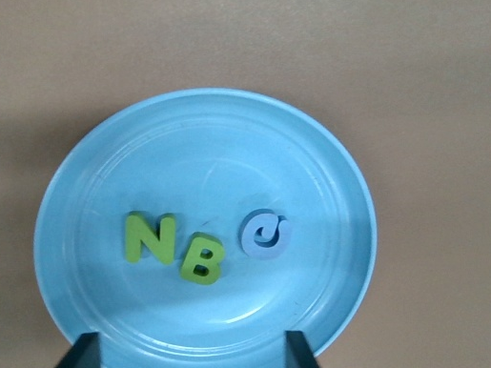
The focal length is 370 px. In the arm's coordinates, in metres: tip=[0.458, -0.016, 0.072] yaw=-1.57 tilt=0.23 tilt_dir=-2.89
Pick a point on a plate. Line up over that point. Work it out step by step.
Plate: at (195, 160)
Going straight down, the gripper lands at: (191, 268)
Gap right in the picture ≈ 0.004 m
Gap up in the picture ≈ 0.067 m
Picture right, in the arm's axes = (cos(yaw), sin(yaw)) = (cos(-1.57), sin(-1.57)) = (0.001, -1.000)
Picture up, in the arm's axes = (-sin(yaw), cos(yaw)) = (1.000, 0.001)
Move = gap right · picture right + gap up · picture up = 0.004 · (0.001, -1.000) + 0.067 · (1.000, 0.001) = (0.067, -0.004) m
Target = tip + move = (0.458, -0.016) + (0.067, -0.004) = (0.525, -0.020) m
Distance to move = √(0.067² + (-0.004)²) = 0.067 m
Lined up before moving (within 0.02 m)? 0.067 ≥ 0.02, so no
